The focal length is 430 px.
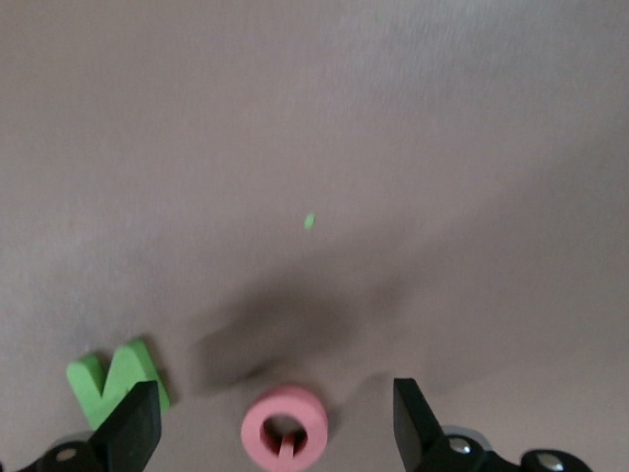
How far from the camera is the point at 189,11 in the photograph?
144 millimetres

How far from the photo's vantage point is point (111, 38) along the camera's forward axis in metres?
0.147

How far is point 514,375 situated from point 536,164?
3.13 inches

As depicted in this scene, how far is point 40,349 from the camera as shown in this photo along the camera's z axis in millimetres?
166

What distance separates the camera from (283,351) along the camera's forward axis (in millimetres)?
163

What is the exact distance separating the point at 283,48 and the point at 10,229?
124 millimetres

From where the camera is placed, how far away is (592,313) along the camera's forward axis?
6.21 inches

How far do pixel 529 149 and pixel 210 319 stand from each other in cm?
13.2

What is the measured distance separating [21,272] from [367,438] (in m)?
0.150

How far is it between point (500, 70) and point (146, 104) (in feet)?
0.406

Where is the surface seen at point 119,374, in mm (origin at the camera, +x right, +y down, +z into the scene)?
(-73, 52, 157)

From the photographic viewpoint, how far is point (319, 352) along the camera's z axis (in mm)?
163

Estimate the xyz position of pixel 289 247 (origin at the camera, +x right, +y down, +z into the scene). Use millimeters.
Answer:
(-9, 4, 157)

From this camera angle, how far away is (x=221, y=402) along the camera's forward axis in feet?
0.550

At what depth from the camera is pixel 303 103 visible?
148 mm

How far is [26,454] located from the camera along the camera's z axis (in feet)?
0.571

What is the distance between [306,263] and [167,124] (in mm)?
71

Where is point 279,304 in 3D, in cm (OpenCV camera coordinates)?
(-1.3, 2.6, 16.0)
